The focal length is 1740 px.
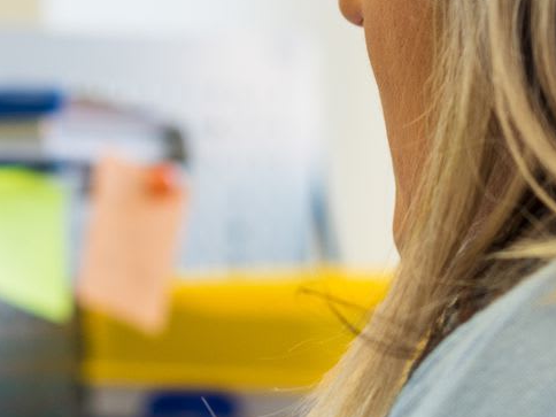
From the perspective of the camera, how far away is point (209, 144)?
139 cm

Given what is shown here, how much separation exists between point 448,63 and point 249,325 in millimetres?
676

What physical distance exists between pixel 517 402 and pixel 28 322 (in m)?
0.86

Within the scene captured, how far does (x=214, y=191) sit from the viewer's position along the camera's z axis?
1.38m

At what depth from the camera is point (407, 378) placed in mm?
501

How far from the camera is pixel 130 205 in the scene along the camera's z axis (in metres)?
1.21

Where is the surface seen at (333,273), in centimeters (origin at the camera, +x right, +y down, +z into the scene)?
(4, 5, 126)

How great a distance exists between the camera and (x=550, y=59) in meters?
0.45

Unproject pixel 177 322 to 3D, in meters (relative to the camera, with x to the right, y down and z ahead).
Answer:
(-0.07, 0.08, 1.20)

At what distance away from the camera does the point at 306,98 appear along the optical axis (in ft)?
4.78

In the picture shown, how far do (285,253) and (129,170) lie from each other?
27 cm

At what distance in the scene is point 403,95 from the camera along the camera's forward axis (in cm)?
54

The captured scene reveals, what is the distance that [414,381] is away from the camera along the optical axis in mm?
441

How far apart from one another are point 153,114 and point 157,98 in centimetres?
4

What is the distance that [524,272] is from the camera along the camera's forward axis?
1.50ft

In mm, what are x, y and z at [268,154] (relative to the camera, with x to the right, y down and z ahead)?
(-9, -44, 1431)
